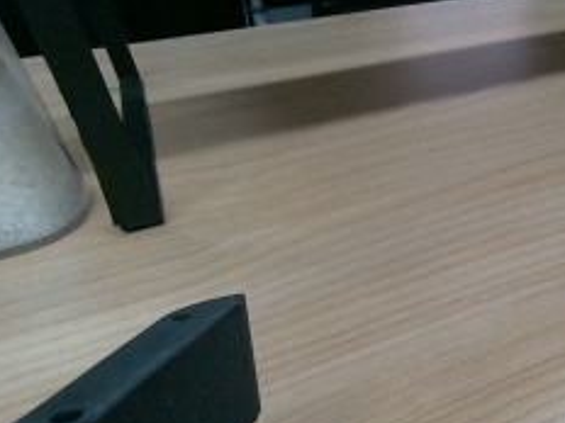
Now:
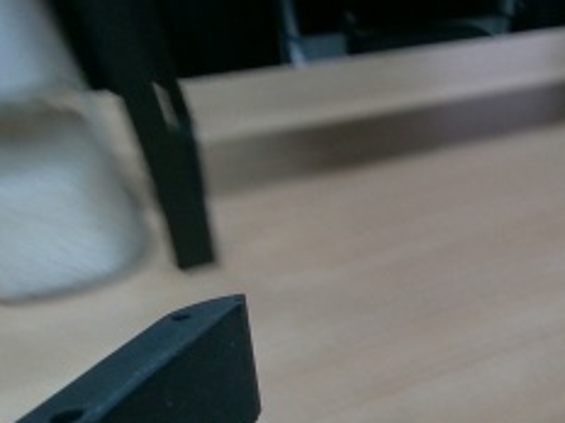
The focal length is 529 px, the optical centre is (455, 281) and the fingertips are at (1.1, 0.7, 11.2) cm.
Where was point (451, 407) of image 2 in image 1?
[416, 361]
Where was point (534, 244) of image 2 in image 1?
[506, 197]
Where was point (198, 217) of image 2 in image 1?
[146, 179]
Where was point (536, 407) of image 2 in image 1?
[507, 358]
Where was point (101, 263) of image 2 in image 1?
[34, 226]
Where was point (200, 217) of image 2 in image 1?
[149, 179]
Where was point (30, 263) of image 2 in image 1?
out of view
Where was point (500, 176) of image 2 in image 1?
[471, 131]
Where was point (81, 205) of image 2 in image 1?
[10, 163]
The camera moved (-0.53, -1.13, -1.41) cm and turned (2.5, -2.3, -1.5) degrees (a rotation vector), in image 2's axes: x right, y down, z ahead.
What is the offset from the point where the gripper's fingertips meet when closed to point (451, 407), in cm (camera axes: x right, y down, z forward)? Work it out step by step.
In image 1: (416, 361)
Lens distortion: small
Without the rotation = (416, 361) rotated by (-2.5, 2.3, 1.5) degrees = (435, 384)
Parallax in y = 384 - 407 = -23 px
Pixels from centre = 384 - 281 = 103 px
Depth = (focal length × move down - pixels from centre × move ahead) / parallax = (529 × (-1.13) - 103 × (-1.41)) / (-23) = (-597.77 - (-145.23)) / (-23) = -452.54 / (-23) = 19.7 cm
Right of the camera = (x - centre x) × depth / focal length = (451 - 455) × 19.7 / 529 = -0.1 cm
Down from the camera = (y - centre y) × depth / focal length = (407 - 281) × 19.7 / 529 = 4.7 cm
From the fingertips = (right, down, depth) - fingertips = (-0.1, 4.7, 19.7) - (1.1, 0.7, 11.2) = (-1.2, 4.0, 8.5) cm
Between the fingers? no
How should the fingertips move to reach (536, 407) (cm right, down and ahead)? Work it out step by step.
In image 1: (507, 358)
Lens distortion: small
Without the rotation = (507, 358) rotated by (-2.5, 2.3, 1.5) degrees = (527, 384)
Parallax in y = 384 - 407 = -23 px
Pixels from centre = 384 - 281 = 103 px
Depth = (focal length × move down - pixels from centre × move ahead) / parallax = (529 × (-1.13) - 103 × (-1.41)) / (-23) = (-597.77 - (-145.23)) / (-23) = -452.54 / (-23) = 19.7 cm
Right of the camera = (x - centre x) × depth / focal length = (536 - 455) × 19.7 / 529 = 3.0 cm
Down from the camera = (y - centre y) × depth / focal length = (407 - 281) × 19.7 / 529 = 4.7 cm
From the fingertips = (right, down, depth) - fingertips = (3.0, 4.7, 19.7) - (1.1, 0.7, 11.2) = (1.9, 4.0, 8.5) cm
Between the fingers? no
